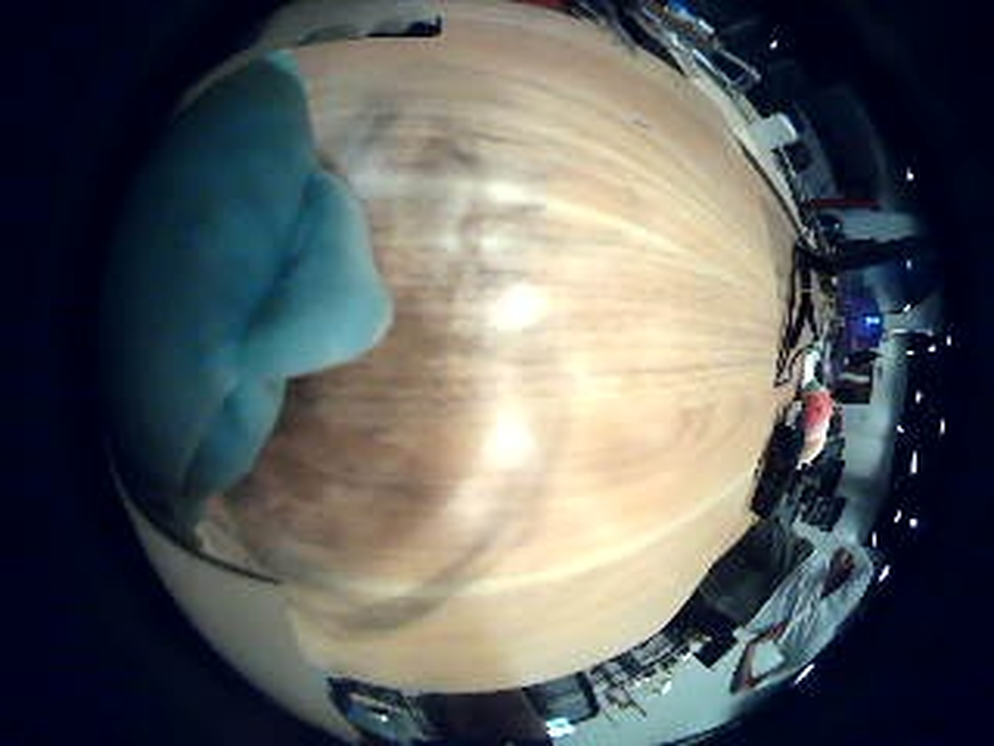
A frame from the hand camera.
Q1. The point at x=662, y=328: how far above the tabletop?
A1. about 0 mm

